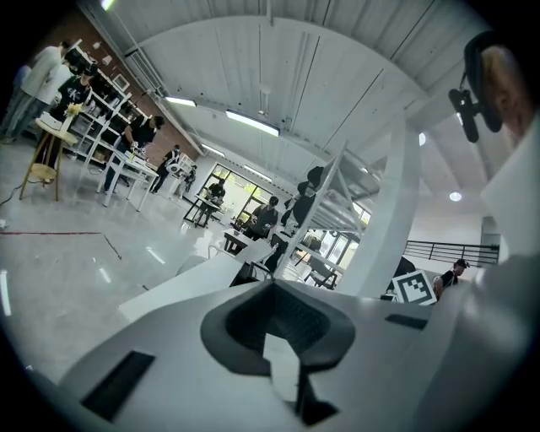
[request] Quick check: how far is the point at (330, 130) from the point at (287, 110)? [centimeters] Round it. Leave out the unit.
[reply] 81
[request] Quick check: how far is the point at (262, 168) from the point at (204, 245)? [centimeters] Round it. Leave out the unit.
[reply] 303
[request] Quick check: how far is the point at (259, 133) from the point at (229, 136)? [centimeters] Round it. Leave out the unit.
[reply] 134
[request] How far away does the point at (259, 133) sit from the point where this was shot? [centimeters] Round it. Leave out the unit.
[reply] 280
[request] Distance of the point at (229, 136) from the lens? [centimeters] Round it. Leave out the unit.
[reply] 353
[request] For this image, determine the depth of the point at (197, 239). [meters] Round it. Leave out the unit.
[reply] 2.44
